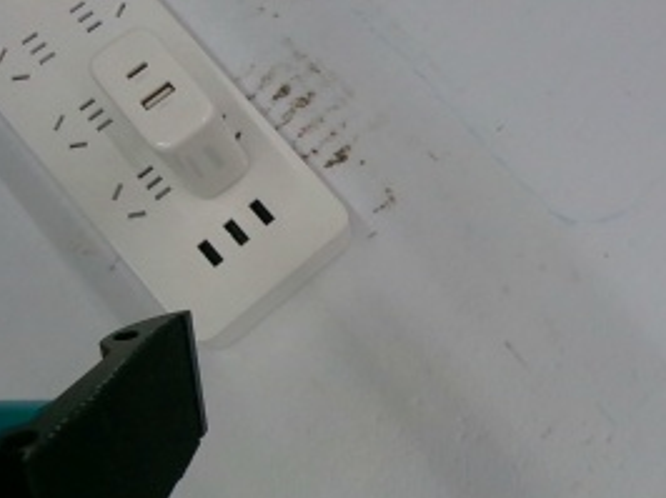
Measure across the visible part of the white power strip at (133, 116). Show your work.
Real span ≈ 8.5 cm
Endpoints: (57, 182), (206, 55)
Apparent span = √((206 - 57)² + (182 - 55)²) = 196 px
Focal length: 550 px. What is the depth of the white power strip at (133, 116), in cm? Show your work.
Distance from the camera = focal length · real span / apparent span = 550 · 8.5 / 196 = 23.9 cm
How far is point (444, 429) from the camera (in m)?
0.251
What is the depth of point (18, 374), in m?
0.243
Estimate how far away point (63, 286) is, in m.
0.251
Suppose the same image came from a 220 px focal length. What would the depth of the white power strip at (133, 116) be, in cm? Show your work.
Distance from the camera = focal length · real span / apparent span = 220 · 8.5 / 196 = 9.5 cm
